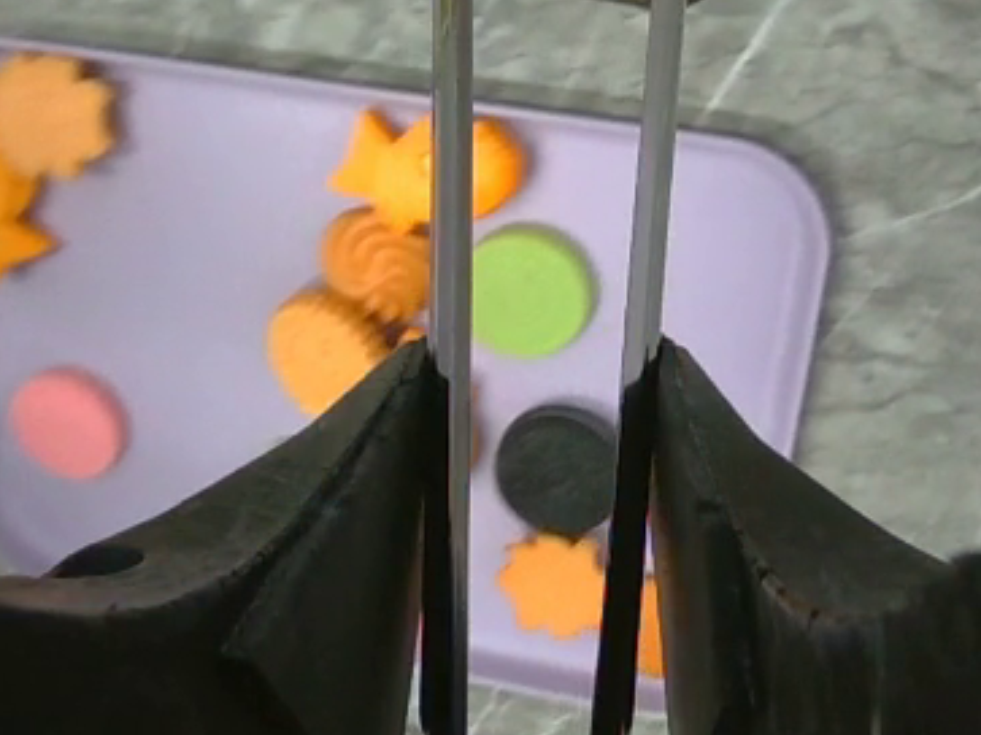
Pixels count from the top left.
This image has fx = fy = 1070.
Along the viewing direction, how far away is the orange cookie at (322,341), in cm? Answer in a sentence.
That's 35.1 centimetres.
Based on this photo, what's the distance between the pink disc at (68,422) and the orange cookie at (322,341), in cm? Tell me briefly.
Estimated: 12.1 centimetres.
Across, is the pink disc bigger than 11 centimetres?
no
